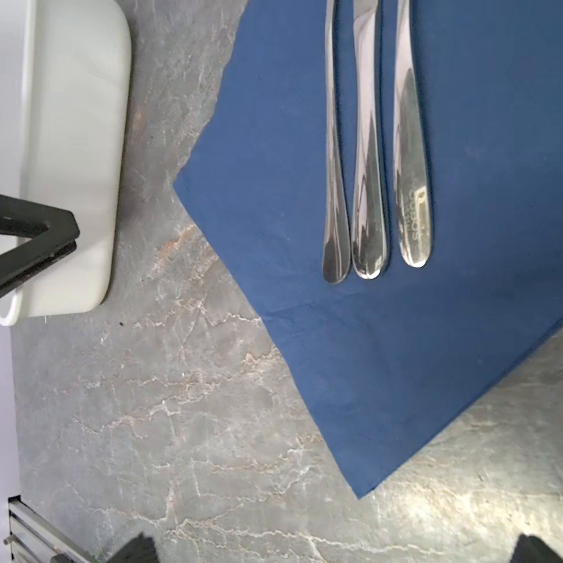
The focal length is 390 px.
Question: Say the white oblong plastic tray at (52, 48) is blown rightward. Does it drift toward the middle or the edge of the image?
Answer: the middle

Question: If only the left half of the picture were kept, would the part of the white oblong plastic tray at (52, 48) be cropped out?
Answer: no

